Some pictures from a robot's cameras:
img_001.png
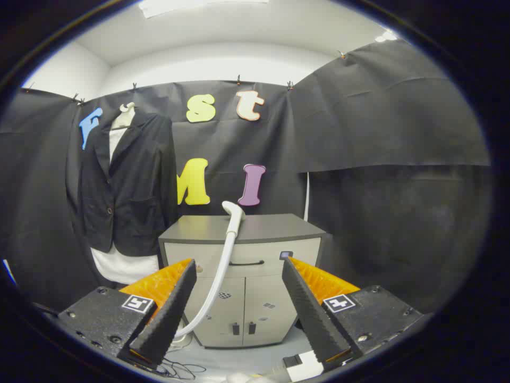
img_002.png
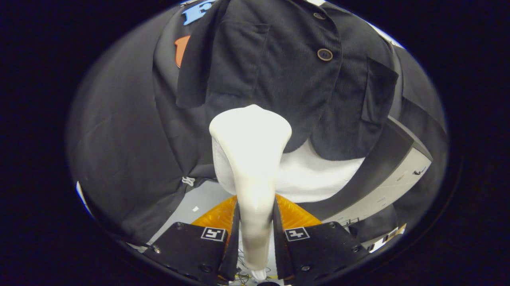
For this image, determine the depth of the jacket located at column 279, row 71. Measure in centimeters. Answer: ~14.6 centimetres
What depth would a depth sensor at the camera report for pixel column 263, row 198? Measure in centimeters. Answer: ~11.5 centimetres
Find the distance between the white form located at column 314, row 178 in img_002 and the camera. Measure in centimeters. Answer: ~23.9 centimetres
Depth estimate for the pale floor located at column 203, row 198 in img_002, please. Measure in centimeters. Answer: ~94.6 centimetres
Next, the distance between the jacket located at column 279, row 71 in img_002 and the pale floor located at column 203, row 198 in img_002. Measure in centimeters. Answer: ~111.3 centimetres
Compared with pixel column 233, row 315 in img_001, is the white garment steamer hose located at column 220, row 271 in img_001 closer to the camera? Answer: yes
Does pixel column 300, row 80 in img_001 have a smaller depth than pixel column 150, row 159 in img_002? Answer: no
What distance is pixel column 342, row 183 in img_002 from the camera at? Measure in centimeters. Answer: ~24.6 centimetres
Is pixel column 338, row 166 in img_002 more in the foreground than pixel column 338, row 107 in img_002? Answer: no
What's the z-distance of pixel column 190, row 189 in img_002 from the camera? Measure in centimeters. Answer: ~104.2 centimetres
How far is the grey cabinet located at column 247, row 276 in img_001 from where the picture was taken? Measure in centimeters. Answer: ~49.8 centimetres
